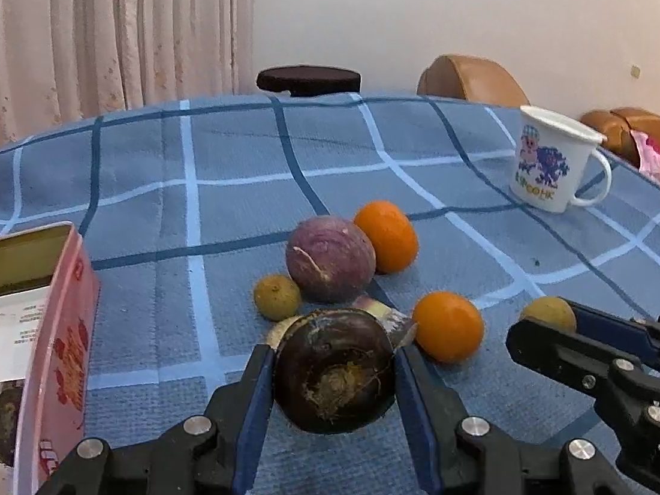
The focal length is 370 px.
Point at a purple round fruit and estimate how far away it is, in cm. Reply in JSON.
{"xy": [330, 257], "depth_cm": 19.0}
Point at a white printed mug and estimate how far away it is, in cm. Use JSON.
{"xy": [556, 167], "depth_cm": 31.6}
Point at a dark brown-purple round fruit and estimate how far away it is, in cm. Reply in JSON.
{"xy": [335, 381], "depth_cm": 10.6}
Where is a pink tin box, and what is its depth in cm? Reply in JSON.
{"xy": [58, 345], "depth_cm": 13.3}
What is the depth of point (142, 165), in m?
0.330
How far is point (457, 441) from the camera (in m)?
0.073
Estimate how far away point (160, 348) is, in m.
0.180
